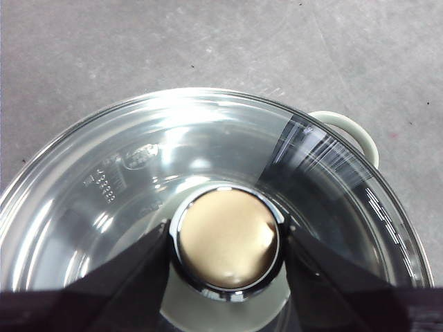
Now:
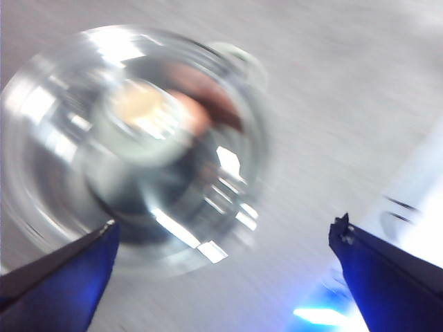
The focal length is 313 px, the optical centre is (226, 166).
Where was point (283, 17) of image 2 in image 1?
[371, 79]
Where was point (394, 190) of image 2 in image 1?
out of view
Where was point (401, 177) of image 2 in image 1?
out of view
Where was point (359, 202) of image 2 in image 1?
out of view
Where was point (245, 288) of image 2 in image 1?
out of view
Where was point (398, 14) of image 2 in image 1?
out of view
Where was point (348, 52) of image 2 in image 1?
out of view
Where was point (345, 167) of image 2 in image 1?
out of view
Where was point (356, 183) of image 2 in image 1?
out of view
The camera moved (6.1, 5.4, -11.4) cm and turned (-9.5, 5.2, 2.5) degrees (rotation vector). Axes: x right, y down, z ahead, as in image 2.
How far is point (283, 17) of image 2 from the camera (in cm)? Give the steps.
Same point in image 1: (371, 79)
Lens distortion: small
With the camera's turn undone = (371, 79) rotated by (9.5, -5.2, -2.5) degrees = (341, 18)
Shift in x = 341 - 283 = 58 px
Pixels from centre = 341 - 226 = 115 px
Depth = (focal length * move right - pixels from centre * move ahead) / shift = (313 * 6.1 - 115 * (-11.4)) / 58 = (1909.3 - (-1311)) / 58 = 3220.3 / 58 = 55.5 cm
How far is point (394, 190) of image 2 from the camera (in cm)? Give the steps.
Same point in image 1: out of view, so can't triangulate
Estimated depth: about 49.5 cm
